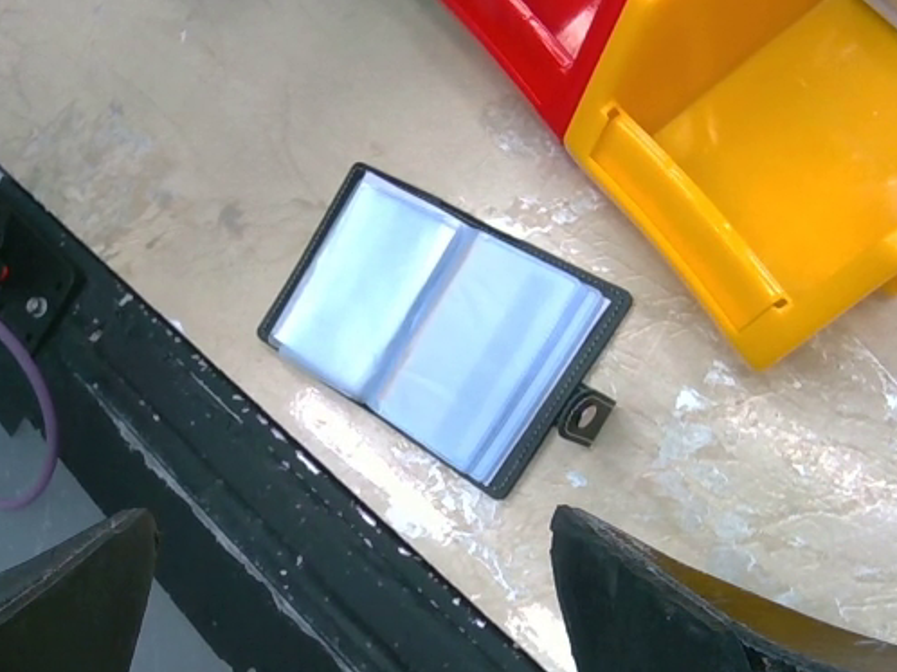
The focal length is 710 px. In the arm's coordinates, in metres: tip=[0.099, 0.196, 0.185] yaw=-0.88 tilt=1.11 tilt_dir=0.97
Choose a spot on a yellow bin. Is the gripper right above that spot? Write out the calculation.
Yellow bin: pixel (746, 123)
Spot straight below the gripper: (549, 538)
Error right in the picture ≈ 0.086 m
Error up in the picture ≈ 0.159 m
Picture right, in the arm's axes = (cos(yaw), sin(yaw)) = (cos(-0.88), sin(-0.88)) = (0.637, -0.771)
Picture up, in the arm's axes = (-sin(yaw), cos(yaw)) = (0.771, 0.637)
Move = error right * picture right + error up * picture up = 0.086 * (0.637, -0.771) + 0.159 * (0.771, 0.637) = (0.177, 0.035) m
Goal = tip + move = (0.099, 0.196) + (0.177, 0.035) = (0.276, 0.231) m
Distance to move = sqrt(0.177^2 + 0.035^2) = 0.180 m
Lined up (within 0.02 m)? 0.180 >= 0.02, so no
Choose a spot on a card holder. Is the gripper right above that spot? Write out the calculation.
Card holder: pixel (445, 325)
Spot straight below the gripper: (549, 538)
Error right in the picture ≈ -0.039 m
Error up in the picture ≈ 0.096 m
Picture right, in the arm's axes = (cos(yaw), sin(yaw)) = (cos(-0.88), sin(-0.88)) = (0.637, -0.771)
Picture up, in the arm's axes = (-sin(yaw), cos(yaw)) = (0.771, 0.637)
Move = error right * picture right + error up * picture up = -0.039 * (0.637, -0.771) + 0.096 * (0.771, 0.637) = (0.049, 0.091) m
Goal = tip + move = (0.099, 0.196) + (0.049, 0.091) = (0.148, 0.287) m
Distance to move = sqrt(0.049^2 + 0.091^2) = 0.103 m
Lined up (within 0.02 m)? 0.103 >= 0.02, so no
